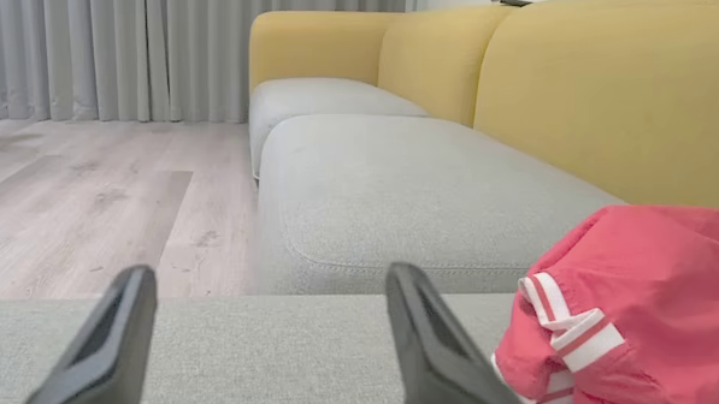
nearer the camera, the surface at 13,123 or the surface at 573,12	The surface at 573,12.
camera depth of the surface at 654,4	1.11 m.
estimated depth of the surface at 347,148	1.16 m.
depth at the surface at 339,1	3.71 m.
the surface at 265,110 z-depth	2.04 m.
